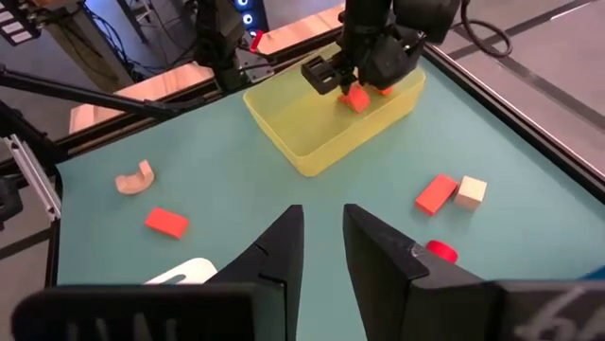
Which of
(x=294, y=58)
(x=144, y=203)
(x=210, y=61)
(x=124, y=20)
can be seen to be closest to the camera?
(x=144, y=203)

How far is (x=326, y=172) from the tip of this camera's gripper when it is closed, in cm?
38.4

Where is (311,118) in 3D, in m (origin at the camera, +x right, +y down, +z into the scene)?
(0.018, -0.092, 0.561)

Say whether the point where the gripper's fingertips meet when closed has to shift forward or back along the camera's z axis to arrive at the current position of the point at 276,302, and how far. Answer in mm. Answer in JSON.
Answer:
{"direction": "back", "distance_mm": 58}

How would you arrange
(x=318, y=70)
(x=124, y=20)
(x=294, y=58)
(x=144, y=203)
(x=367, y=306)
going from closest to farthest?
1. (x=367, y=306)
2. (x=318, y=70)
3. (x=144, y=203)
4. (x=294, y=58)
5. (x=124, y=20)

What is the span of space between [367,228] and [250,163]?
0.453 metres

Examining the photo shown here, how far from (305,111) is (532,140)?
36.4 centimetres

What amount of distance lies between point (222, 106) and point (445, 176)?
43.0 cm

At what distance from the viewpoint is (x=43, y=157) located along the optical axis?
55.6cm

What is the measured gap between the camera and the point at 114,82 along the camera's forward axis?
5.374 feet

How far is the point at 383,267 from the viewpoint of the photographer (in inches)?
2.83

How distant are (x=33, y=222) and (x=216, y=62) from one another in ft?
1.399

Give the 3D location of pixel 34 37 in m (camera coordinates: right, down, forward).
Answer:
(-1.190, -0.589, 1.362)

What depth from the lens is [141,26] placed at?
2.274 m

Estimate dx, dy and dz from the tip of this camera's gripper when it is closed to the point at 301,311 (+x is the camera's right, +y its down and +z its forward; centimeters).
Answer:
(-1.1, 15.6, 27.1)

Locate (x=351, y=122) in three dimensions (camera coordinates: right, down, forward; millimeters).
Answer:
(87, -82, 539)

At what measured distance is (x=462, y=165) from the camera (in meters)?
0.461

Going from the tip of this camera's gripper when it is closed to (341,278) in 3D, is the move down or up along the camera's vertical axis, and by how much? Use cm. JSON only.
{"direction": "down", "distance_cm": 12.1}

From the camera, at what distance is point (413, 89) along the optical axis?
1.586ft

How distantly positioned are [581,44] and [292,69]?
2129 millimetres

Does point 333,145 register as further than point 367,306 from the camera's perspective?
Yes

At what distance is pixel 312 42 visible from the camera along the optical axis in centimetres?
67.5

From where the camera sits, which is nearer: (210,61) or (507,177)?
(507,177)

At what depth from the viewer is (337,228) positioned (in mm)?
435

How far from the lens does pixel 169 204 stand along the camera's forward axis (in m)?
0.503

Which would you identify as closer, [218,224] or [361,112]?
[218,224]

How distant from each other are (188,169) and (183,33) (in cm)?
203.7
